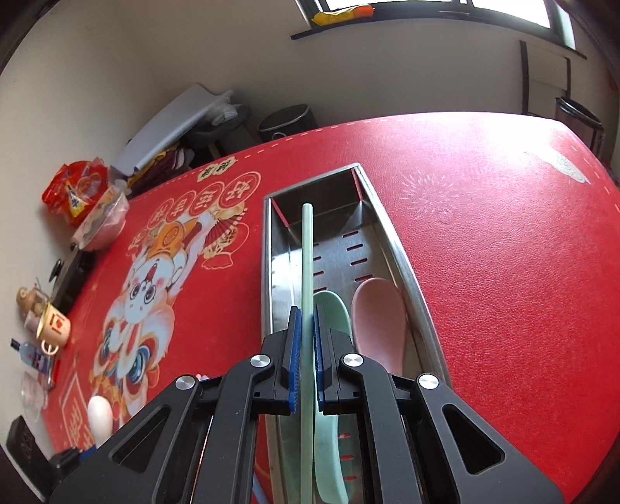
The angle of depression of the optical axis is 48 deg.
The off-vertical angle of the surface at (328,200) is 5 deg.
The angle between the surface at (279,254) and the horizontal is 83 deg.
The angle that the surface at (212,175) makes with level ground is 0 deg.
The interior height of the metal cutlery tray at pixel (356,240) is 40 millimetres.
